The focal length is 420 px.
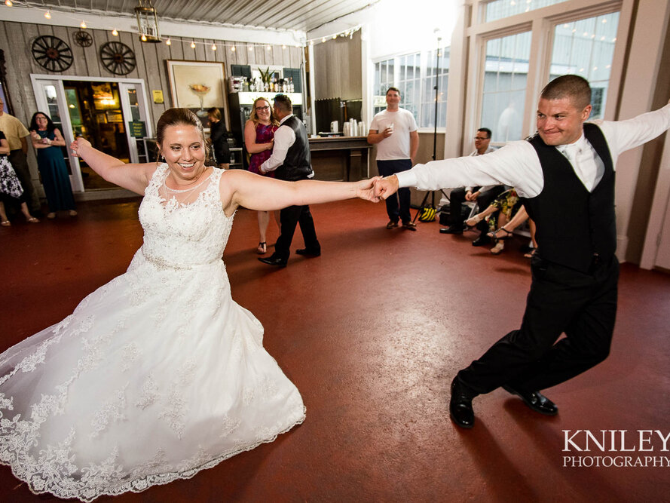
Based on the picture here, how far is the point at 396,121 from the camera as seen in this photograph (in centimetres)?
579

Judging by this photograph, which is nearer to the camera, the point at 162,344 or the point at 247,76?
the point at 162,344

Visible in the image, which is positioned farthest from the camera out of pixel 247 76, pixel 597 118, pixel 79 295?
pixel 247 76

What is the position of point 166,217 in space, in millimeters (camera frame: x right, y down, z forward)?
(-786, -159, 1952)

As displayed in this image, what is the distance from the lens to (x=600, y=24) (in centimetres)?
458

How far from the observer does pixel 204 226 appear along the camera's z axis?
1.95 metres

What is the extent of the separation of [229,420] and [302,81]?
32.0 feet

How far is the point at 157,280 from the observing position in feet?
6.48

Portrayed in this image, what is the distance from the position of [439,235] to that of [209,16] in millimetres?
7372

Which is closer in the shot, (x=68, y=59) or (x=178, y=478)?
(x=178, y=478)

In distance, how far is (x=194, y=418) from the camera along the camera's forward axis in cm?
185

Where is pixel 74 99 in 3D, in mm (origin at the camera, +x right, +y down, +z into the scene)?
(-7803, -4537, 12518)

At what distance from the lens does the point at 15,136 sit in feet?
22.7

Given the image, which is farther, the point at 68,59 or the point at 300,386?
the point at 68,59

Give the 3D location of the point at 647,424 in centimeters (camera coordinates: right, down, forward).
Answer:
(160, 89, 211)

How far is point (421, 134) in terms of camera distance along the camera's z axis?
760cm

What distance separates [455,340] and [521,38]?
4598mm

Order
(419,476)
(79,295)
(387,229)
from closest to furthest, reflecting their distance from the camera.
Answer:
1. (419,476)
2. (79,295)
3. (387,229)

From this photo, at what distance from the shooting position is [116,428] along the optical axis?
1763 mm

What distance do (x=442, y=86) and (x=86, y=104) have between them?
11061 millimetres

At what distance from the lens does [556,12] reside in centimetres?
486

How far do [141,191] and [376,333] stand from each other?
1867 millimetres

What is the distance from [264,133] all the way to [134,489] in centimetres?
378
